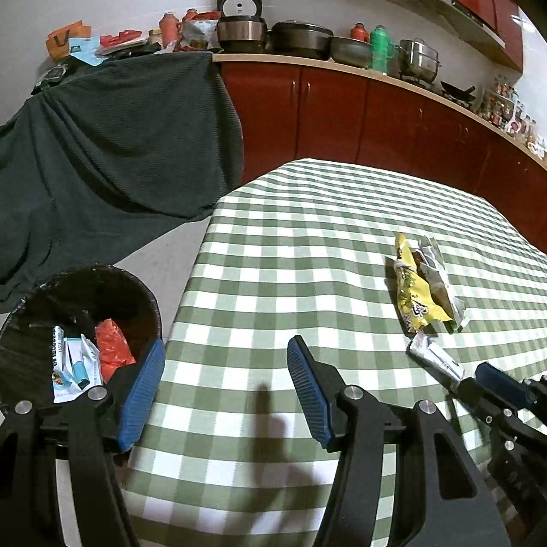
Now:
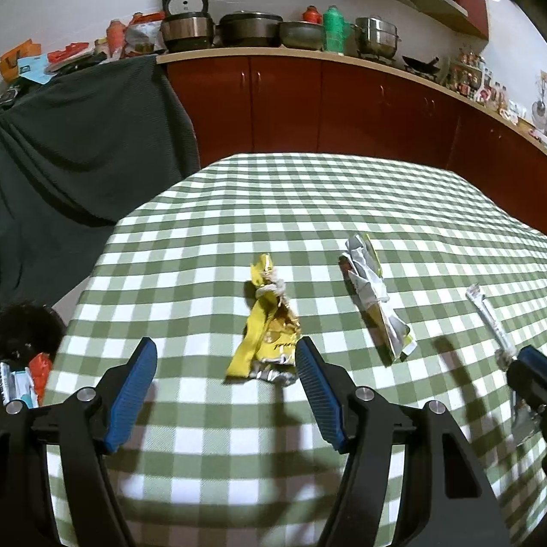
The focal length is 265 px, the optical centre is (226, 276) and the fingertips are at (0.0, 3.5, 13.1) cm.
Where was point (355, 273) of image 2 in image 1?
[426, 264]
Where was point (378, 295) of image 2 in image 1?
[444, 281]
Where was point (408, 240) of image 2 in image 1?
[455, 247]
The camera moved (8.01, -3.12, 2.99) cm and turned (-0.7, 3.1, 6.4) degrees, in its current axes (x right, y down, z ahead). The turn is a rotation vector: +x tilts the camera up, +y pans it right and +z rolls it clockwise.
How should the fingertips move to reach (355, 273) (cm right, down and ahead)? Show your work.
Same point in image 1: (426, 264)
Lens distortion: too large to triangulate
Depth by eye: about 17.4 cm
Right of the camera: about 9.2 cm
Down from the camera: about -0.2 cm
Offset = (right, down, depth) - fingertips = (9.2, -0.2, 17.4) - (0.0, 3.5, 13.1) = (9.2, -3.7, 4.3) cm
Between the fingers? no
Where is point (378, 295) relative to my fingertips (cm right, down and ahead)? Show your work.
Same point in image 1: (444, 281)
Lens distortion: too large to triangulate
Depth by eye: about 15.2 cm
Right of the camera: about 9.9 cm
Down from the camera: about 1.2 cm
Offset = (right, down, depth) - fingertips = (9.9, 1.2, 15.2) - (0.0, 3.5, 13.1) = (9.9, -2.3, 2.1) cm
Between the fingers? no
